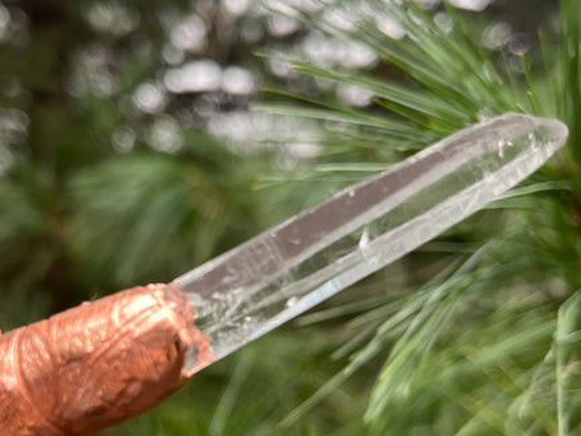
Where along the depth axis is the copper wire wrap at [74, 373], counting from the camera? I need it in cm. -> About 12.4 centimetres.
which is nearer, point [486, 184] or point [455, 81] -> Point [486, 184].
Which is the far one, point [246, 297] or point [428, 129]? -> Point [428, 129].
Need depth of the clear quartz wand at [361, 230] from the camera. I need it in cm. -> About 13.1 centimetres.
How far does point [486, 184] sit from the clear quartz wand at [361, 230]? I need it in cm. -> About 1.5 centimetres.
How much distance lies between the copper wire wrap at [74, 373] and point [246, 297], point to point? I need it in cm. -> About 2.0 centimetres.
